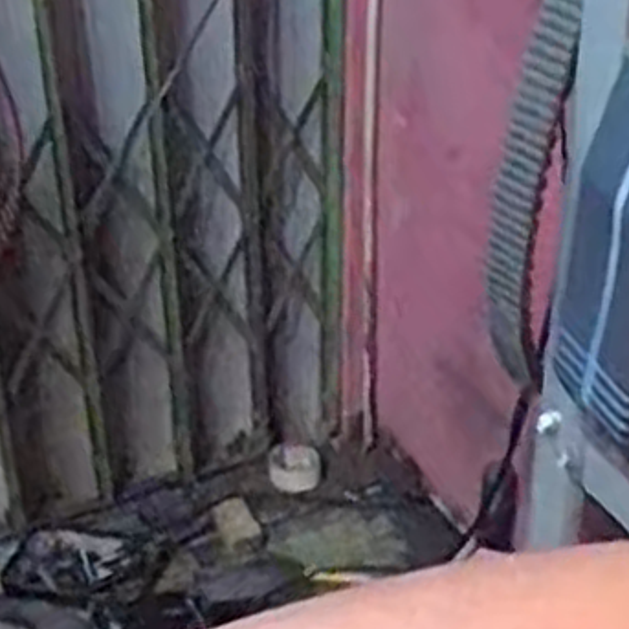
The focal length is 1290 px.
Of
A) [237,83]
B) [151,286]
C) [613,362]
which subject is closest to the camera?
[613,362]

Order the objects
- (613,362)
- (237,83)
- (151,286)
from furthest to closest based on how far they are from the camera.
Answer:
(151,286)
(237,83)
(613,362)

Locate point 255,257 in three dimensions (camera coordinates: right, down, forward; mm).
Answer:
(-91, -88, 2053)

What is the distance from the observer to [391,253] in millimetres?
2083

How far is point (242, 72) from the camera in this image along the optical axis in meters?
1.808

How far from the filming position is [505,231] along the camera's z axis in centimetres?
55.2

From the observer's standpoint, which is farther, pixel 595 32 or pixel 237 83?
pixel 237 83

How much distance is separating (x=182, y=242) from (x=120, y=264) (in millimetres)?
101

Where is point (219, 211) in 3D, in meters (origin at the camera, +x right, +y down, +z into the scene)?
(-0.143, -0.153, 1.976)

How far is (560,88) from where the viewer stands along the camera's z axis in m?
0.512

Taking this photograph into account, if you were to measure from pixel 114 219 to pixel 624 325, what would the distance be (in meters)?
1.510

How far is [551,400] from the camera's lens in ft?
1.848

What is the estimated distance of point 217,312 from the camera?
209.4 centimetres

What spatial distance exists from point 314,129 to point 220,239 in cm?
22.4

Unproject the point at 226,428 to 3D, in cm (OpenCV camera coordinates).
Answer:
(-15.1, 19.7, 223.1)

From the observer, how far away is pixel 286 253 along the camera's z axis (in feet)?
6.744

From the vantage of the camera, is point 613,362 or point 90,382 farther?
point 90,382

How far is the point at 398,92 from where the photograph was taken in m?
1.932

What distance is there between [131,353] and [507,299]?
1.576 metres

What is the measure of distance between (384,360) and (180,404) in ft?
1.152

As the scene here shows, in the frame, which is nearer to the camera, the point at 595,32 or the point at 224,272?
the point at 595,32

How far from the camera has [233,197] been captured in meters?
1.966

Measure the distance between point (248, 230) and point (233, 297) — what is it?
5.21 inches
